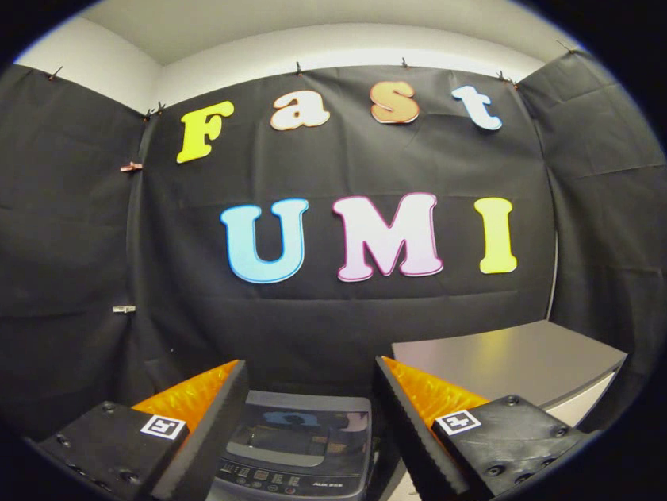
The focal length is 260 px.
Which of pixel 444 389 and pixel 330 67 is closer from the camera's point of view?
pixel 444 389

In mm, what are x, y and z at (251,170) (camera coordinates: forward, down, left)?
(413, -160, 140)

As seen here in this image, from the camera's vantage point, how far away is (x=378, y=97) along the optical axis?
40.2cm

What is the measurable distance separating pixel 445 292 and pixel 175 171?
0.550 m

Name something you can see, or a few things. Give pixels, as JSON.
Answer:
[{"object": "grey tabletop", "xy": [503, 357]}, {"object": "washing machine", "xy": [293, 456]}]

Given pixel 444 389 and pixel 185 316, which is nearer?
pixel 444 389

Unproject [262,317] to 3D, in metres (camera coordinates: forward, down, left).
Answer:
(0.389, 0.123, 0.111)

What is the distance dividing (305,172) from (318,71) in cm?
29.0

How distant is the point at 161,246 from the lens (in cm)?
41.8

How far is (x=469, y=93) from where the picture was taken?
372mm

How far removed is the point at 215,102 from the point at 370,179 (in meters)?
0.404

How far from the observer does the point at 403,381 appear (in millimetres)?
109

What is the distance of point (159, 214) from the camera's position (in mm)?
424

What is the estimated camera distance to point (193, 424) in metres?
0.065

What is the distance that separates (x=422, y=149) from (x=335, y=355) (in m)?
0.403

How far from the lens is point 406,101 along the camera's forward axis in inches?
15.50

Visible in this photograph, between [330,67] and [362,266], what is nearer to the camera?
[362,266]

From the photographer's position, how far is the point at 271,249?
0.396m
